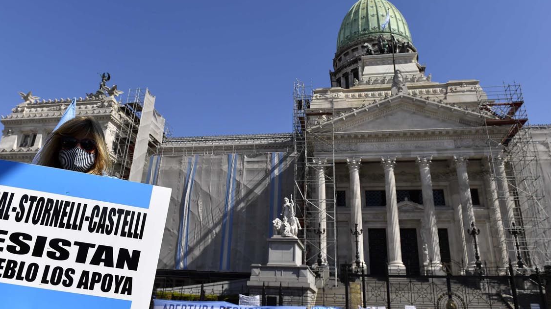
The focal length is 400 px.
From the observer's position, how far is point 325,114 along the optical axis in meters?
36.6

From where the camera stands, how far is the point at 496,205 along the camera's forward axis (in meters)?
30.3

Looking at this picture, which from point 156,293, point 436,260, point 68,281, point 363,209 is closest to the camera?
point 68,281

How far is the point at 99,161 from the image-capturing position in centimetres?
332

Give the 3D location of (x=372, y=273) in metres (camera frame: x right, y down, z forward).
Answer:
(7.68, 9.46, 32.08)

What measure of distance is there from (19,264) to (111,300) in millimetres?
689

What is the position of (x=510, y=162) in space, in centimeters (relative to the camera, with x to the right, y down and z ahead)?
(1951, 69, 3390)

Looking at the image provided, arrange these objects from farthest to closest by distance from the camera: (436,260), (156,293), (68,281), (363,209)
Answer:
(363,209) → (436,260) → (156,293) → (68,281)

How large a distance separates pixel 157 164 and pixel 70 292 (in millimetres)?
37548

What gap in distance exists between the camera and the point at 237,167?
37075mm

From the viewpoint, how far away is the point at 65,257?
9.38ft

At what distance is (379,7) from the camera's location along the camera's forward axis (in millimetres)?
65079

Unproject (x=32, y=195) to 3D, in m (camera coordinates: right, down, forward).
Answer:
(-1.83, 0.31, 2.95)

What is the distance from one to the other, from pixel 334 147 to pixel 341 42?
125 feet

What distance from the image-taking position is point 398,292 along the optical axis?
22992 mm

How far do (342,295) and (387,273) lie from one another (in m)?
6.11

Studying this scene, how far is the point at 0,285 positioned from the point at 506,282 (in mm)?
25104

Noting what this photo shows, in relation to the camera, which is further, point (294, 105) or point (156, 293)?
point (294, 105)

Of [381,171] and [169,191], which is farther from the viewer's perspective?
[381,171]

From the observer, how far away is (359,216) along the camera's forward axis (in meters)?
30.9

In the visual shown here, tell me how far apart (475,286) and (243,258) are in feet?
59.5

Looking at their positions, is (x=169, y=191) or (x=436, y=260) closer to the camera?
(x=169, y=191)

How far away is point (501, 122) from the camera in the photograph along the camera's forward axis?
102 ft
